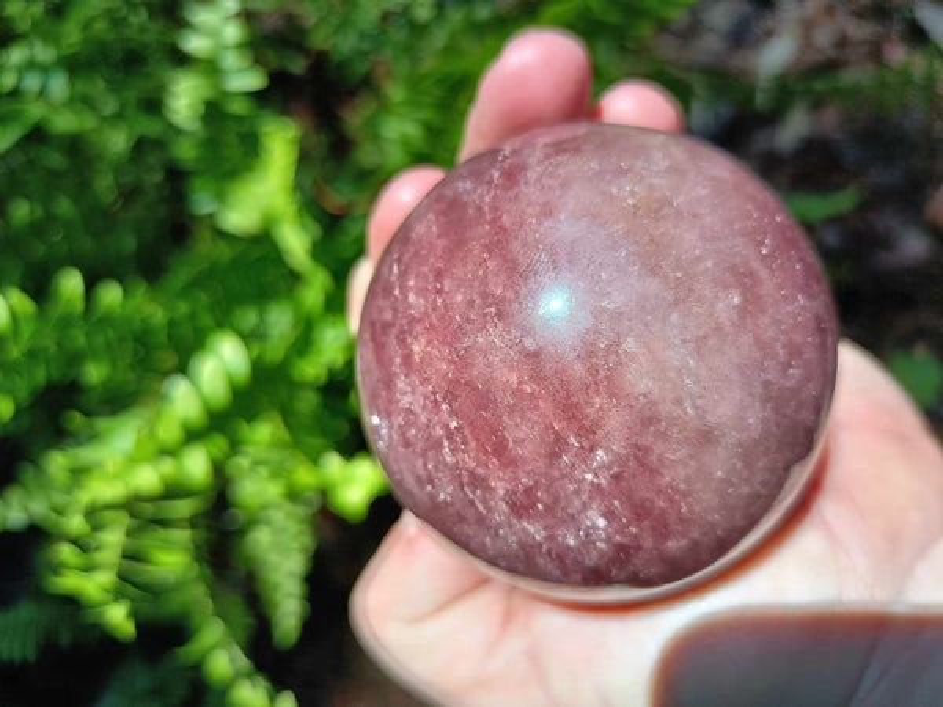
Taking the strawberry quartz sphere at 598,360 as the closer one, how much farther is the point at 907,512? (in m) ~0.05 m.
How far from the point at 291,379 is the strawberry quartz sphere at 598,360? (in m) ~0.08 m.
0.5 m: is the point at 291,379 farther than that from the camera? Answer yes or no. No.
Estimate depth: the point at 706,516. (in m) ~0.20 m.
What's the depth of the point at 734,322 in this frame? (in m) ~0.20 m.
